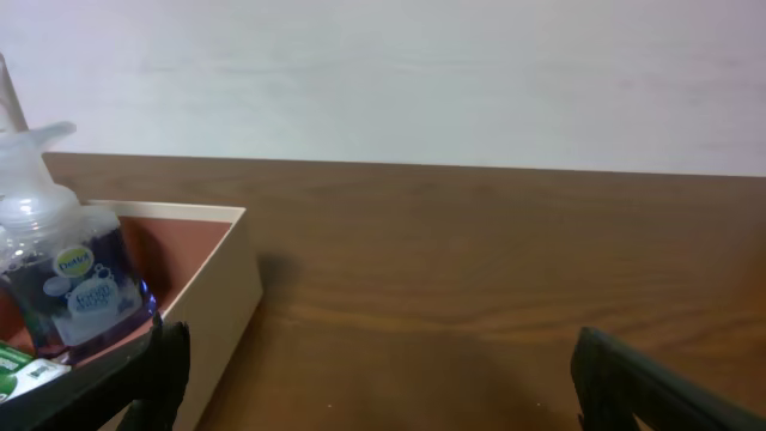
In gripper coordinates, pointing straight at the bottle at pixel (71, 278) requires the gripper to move down.
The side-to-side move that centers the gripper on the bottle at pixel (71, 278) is 21.2 cm left.
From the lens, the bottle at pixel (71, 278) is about 26.3 cm away.
